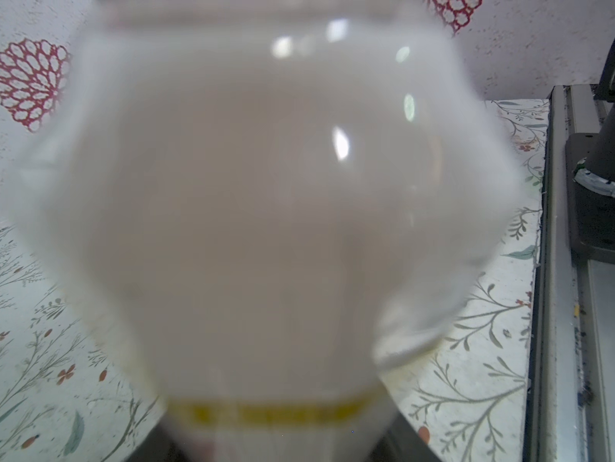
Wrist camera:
- distance between the metal rail at <562, 279> and the spot at pixel <429, 432>: 14.4 centimetres
- the spot at pixel <547, 279> z-depth: 19.9 centimetres
- depth to the metal rail at <562, 279>: 19.8 centimetres
- how much farther the spot at pixel <535, 155> is than the spot at pixel <108, 363>: 12.7 centimetres
- real distance the spot at pixel <551, 258> to the spot at pixel <535, 155>: 16.7 centimetres
- the spot at pixel <523, 126> vs the spot at pixel <559, 149> closest: the spot at pixel <559, 149>
